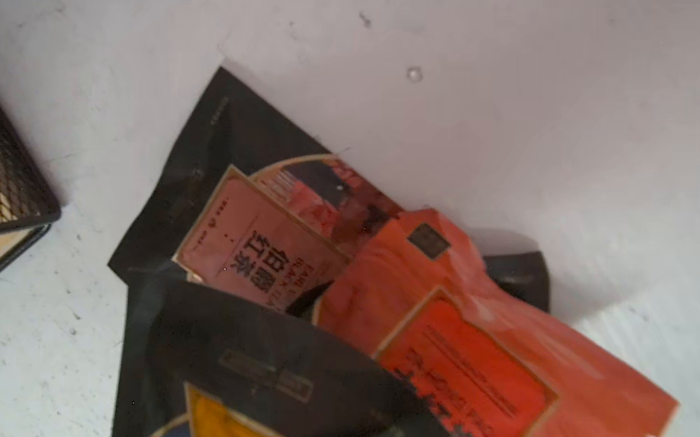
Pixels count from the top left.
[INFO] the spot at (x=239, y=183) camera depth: 14.8 centimeters.
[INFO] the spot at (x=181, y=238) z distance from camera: 15.3 centimeters.
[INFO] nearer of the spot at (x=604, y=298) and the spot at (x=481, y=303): The spot at (x=481, y=303).
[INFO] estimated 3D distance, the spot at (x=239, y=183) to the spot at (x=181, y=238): 2.8 centimeters.
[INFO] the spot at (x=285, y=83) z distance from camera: 14.6 centimeters.
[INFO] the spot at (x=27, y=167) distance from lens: 15.2 centimeters.
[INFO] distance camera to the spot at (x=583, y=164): 14.4 centimeters.
